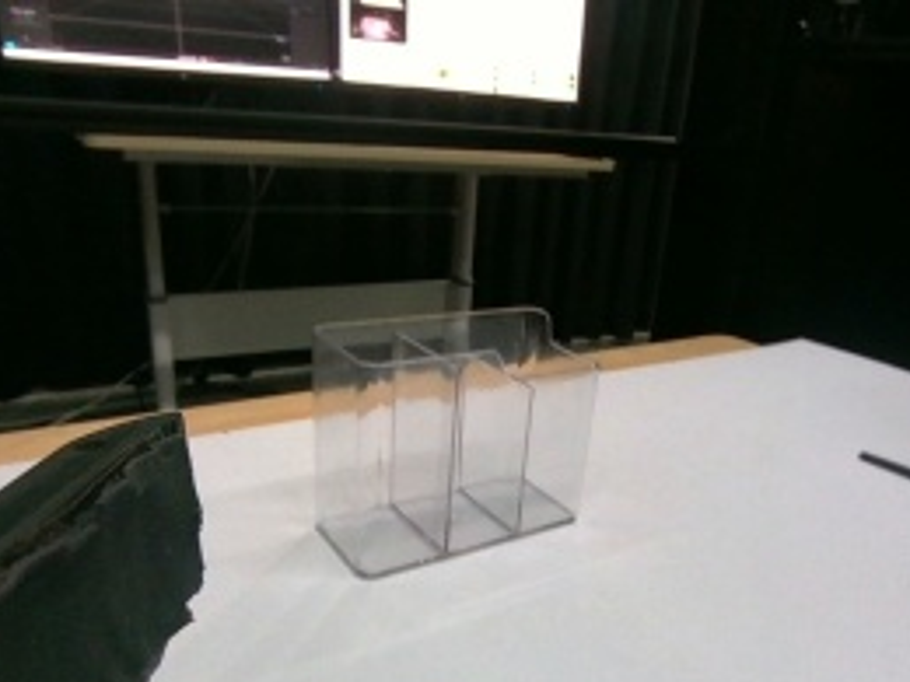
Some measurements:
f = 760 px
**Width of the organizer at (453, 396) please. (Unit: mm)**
133 millimeters.

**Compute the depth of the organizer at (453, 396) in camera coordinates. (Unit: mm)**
330 millimeters.

